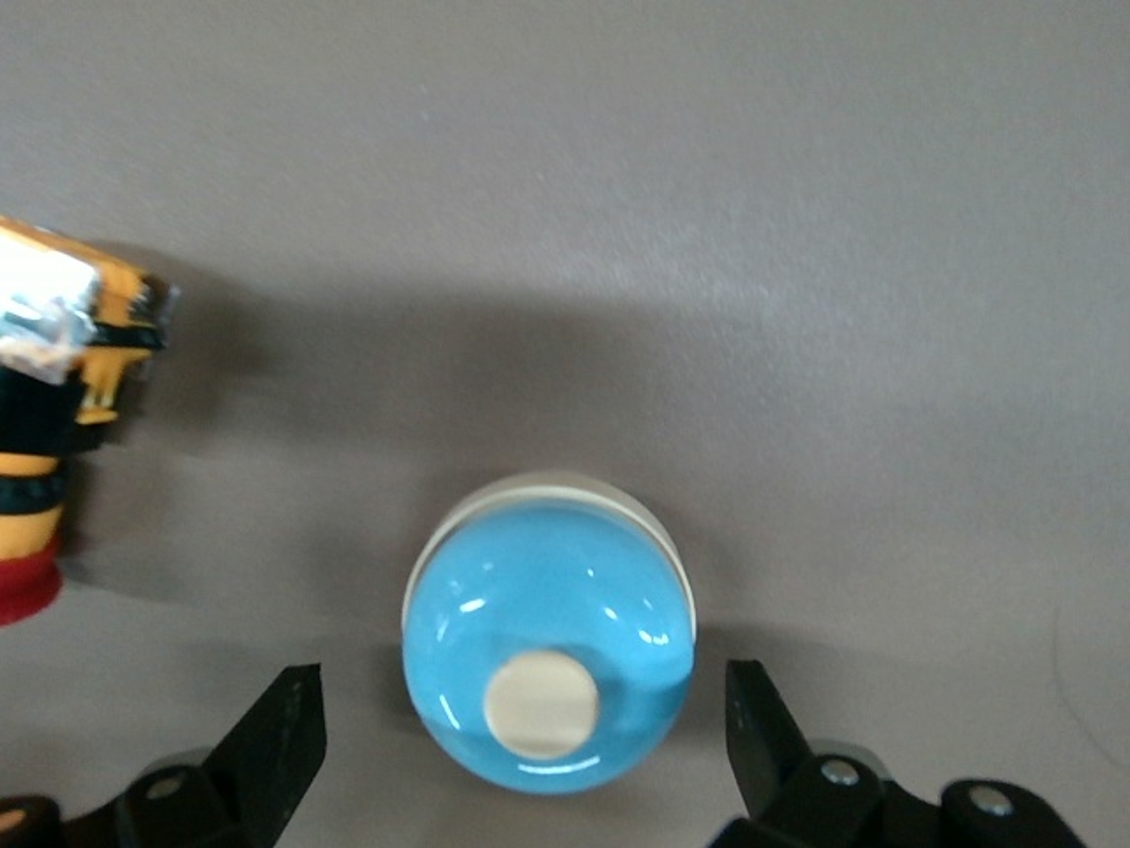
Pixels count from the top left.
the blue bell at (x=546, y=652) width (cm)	5.5
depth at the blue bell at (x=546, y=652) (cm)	11.8
